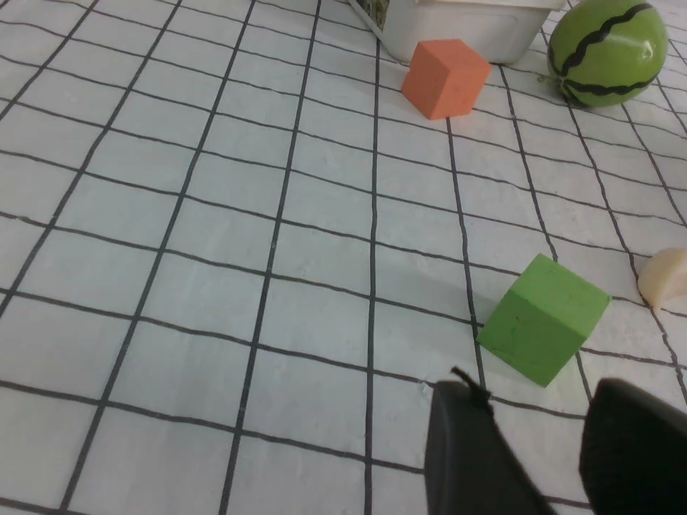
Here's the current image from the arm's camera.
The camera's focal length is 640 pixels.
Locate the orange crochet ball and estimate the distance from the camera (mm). I can't answer that: there isn't an orange crochet ball in the photo.
Where in the image can you see a striped melon ball? (607, 51)
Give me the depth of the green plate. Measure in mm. I don't see the green plate anywhere in the frame.
Give a pixel on the green cube, and its distance along the optical axis in mm. (543, 317), 253 millimetres
